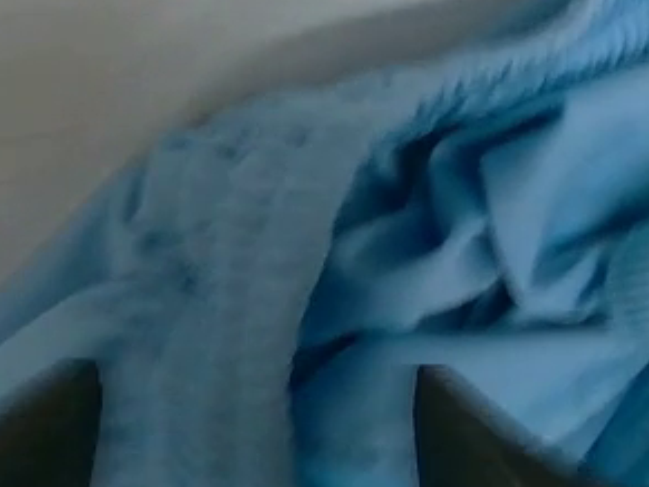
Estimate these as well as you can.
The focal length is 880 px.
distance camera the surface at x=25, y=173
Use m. 0.17
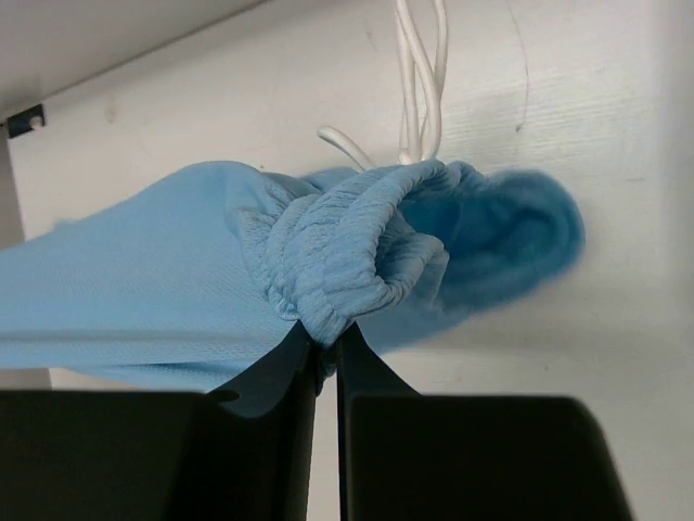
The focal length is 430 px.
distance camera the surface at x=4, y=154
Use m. 0.71
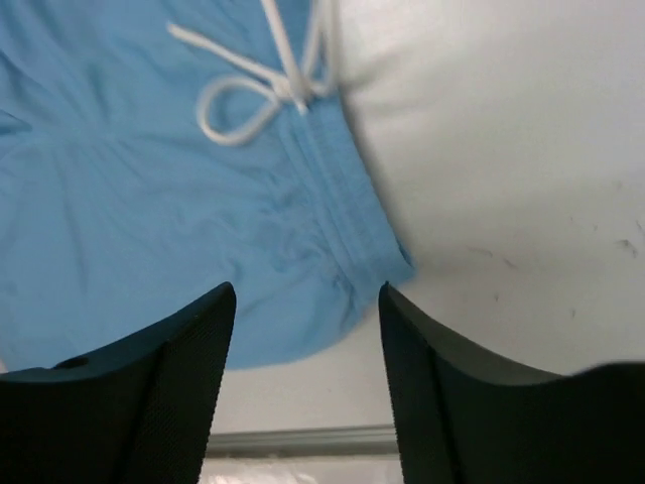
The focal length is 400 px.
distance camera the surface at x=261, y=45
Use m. 0.26
